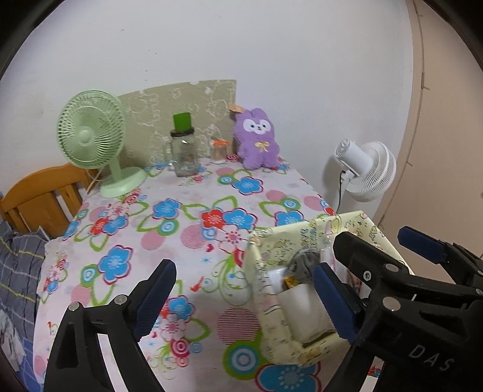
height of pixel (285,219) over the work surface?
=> 0.0 cm
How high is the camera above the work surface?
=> 25.7 cm
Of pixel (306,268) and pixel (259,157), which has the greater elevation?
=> pixel (306,268)
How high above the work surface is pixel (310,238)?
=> 7.3 cm
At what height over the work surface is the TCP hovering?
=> 14.8 cm
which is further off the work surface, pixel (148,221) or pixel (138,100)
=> pixel (138,100)
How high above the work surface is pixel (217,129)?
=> 10.0 cm
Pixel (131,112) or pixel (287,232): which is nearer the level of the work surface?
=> pixel (287,232)
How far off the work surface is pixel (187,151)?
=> 7.7 cm
